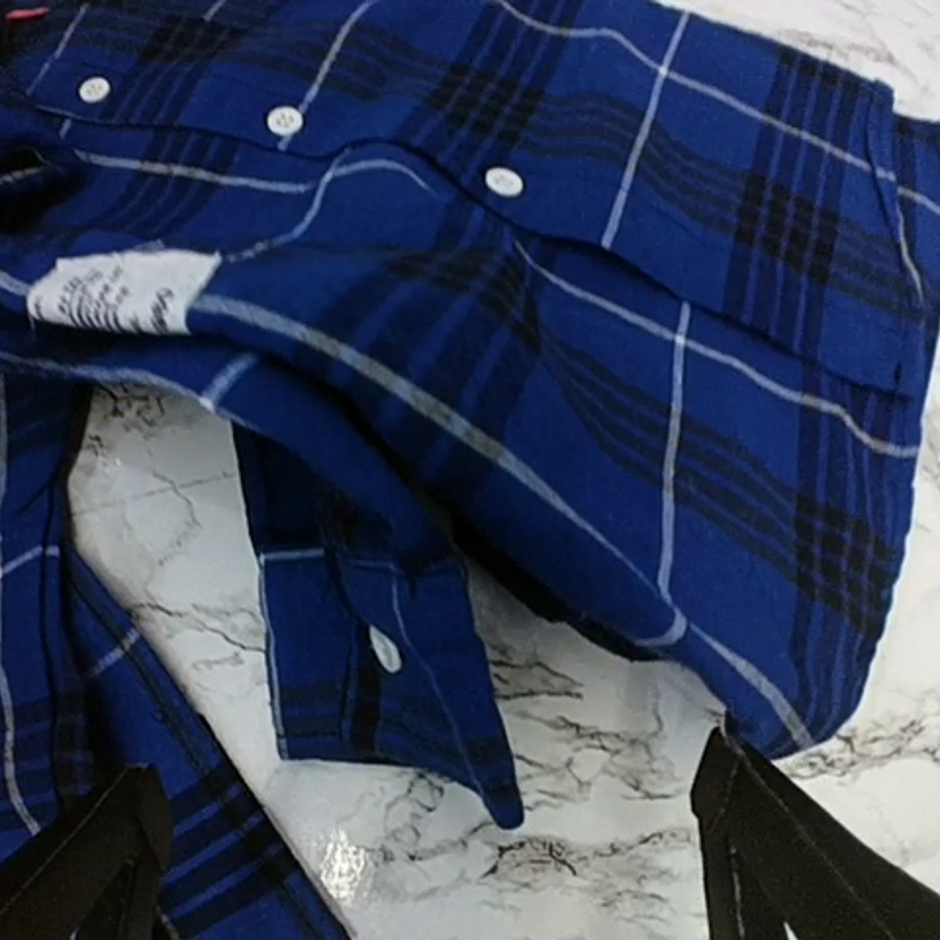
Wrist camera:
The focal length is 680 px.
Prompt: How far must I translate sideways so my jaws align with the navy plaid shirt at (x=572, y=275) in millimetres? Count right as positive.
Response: 50

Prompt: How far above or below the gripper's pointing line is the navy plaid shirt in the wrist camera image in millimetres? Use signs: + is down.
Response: -53

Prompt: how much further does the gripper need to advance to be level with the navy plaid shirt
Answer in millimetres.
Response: 143

